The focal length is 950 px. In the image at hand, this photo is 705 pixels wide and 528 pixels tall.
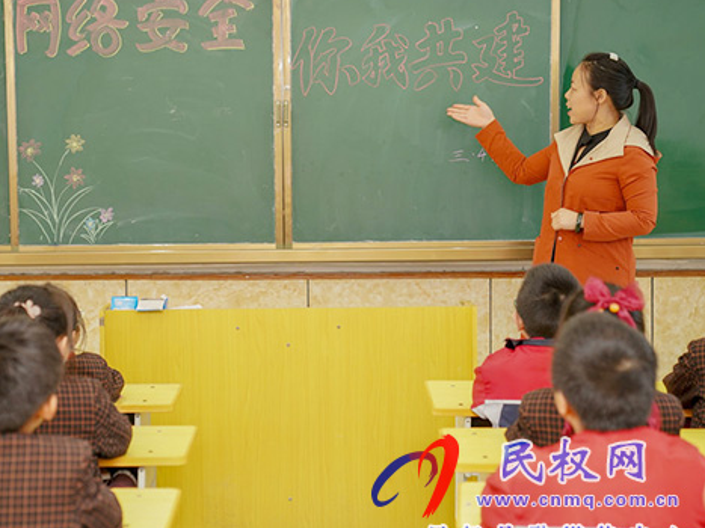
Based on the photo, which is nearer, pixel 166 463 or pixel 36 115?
pixel 166 463

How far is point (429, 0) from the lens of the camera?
382 centimetres

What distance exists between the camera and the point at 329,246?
3868 mm

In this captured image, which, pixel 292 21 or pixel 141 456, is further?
pixel 292 21

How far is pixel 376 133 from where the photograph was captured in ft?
12.7

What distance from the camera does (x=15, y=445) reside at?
5.47 ft

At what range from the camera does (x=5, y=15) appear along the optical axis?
12.1 ft

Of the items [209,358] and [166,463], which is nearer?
[166,463]

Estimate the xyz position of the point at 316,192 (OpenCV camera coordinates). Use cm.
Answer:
(-15, -29, 387)

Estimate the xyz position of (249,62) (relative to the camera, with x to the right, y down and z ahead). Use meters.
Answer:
(-0.42, -0.82, 3.80)

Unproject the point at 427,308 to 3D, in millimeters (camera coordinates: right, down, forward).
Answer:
(269, 159, 3424)

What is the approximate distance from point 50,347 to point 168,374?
154 cm

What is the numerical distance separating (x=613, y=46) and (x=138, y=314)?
2.16 meters

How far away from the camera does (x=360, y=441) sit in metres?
3.48

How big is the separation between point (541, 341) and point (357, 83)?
1.58 m

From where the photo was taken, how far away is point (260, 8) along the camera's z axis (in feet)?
12.4

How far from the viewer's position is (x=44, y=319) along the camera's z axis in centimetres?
253

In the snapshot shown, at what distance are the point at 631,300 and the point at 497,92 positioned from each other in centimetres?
169

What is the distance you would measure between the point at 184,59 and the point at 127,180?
0.54 meters

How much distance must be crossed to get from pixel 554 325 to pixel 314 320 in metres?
1.01

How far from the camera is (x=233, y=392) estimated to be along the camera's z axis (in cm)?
343
